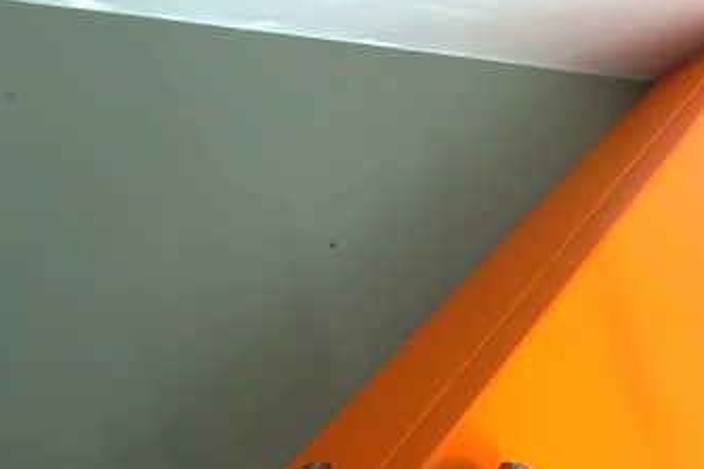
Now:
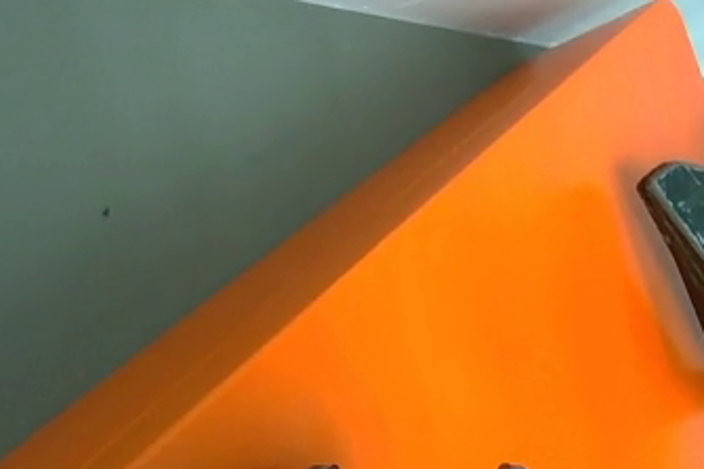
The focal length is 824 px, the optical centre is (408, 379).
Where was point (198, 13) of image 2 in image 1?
[394, 74]
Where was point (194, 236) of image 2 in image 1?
[404, 265]
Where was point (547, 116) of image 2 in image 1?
out of view
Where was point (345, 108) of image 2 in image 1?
[520, 149]
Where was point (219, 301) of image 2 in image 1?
[434, 318]
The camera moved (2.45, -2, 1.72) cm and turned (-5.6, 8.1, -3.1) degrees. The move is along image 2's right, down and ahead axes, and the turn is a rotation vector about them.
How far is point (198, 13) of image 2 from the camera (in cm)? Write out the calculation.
Match in image 1: (394, 74)
Lens distortion: small
Without the rotation = (394, 74) rotated by (5.6, -8.1, 3.1) degrees = (293, -29)
Disparity in x = 293 - 198 = 95 px
Pixels from centre = 293 - 408 = -115 px
Depth = (focal length · move right - pixels from centre · move ahead) / disparity = (824 · 2.45 - (-115) · 1.72) / 95 = (2018.8 - (-197.8)) / 95 = 2216.6 / 95 = 23.3 cm
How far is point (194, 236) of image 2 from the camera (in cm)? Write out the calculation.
Match in image 1: (404, 265)
Lens distortion: small
Without the rotation = (404, 265) rotated by (5.6, -8.1, 3.1) degrees = (294, 177)
Disparity in x = 294 - 194 = 100 px
Pixels from centre = 294 - 408 = -114 px
Depth = (focal length · move right - pixels from centre · move ahead) / disparity = (824 · 2.45 - (-114) · 1.72) / 100 = (2018.8 - (-196.08)) / 100 = 2214.88 / 100 = 22.1 cm
